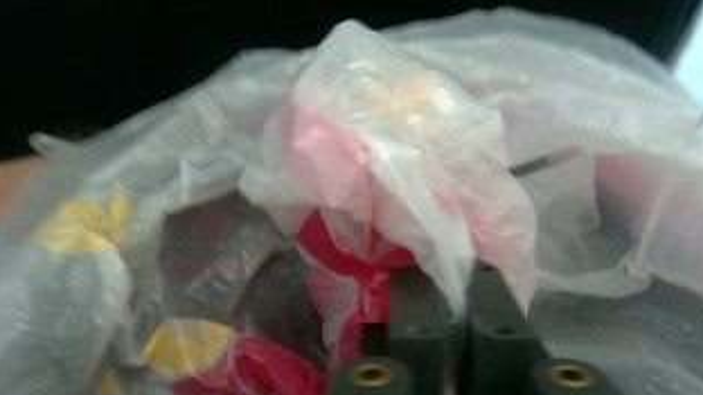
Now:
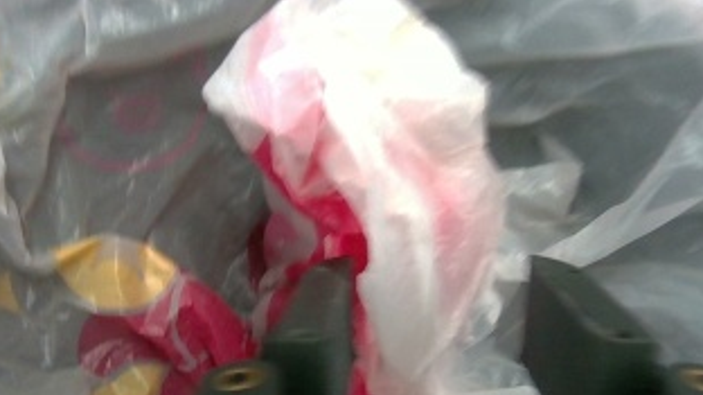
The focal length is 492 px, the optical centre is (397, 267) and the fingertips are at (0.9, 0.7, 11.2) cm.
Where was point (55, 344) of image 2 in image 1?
out of view
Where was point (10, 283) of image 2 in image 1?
[114, 376]
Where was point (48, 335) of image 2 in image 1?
out of view
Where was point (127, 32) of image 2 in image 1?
[208, 181]
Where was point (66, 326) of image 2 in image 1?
out of view
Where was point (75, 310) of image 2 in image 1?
[162, 384]
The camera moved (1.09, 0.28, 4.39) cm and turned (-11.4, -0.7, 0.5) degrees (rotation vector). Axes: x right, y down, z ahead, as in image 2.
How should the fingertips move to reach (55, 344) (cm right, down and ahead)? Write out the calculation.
Match in image 1: out of view, so can't triangulate
Depth: about 14.5 cm
Right of the camera = (x - centre x) * depth / focal length = (55 - 397) * 14.5 / 492 = -10.1 cm
Down from the camera = (y - centre y) * depth / focal length = (344 - 267) * 14.5 / 492 = 2.3 cm
Offset = (right, down, depth) - fingertips = (-10.1, 2.3, 14.5) - (0.9, 0.7, 11.2) = (-11.0, 1.6, 3.3) cm
Between the fingers? no
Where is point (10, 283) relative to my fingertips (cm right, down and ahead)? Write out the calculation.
Match in image 1: (114, 376)
Lens distortion: small
With the camera's turn undone = (114, 376) rotated by (11.4, 0.7, -0.5) degrees = (129, 278)
Shift in x = 129 - 10 = 119 px
Pixels from centre = 129 - 397 = -268 px
Depth = (focal length * move right - pixels from centre * move ahead) / shift = (492 * 1.09 - (-268) * 4.39) / 119 = (536.28 - (-1176.52)) / 119 = 1712.8 / 119 = 14.4 cm
Right of the camera = (x - centre x) * depth / focal length = (10 - 397) * 14.4 / 492 = -11.3 cm
Down from the camera = (y - centre y) * depth / focal length = (283 - 267) * 14.4 / 492 = 0.5 cm
Offset = (right, down, depth) - fingertips = (-11.3, 0.5, 14.4) - (0.9, 0.7, 11.2) = (-12.2, -0.2, 3.2) cm
Between the fingers? no
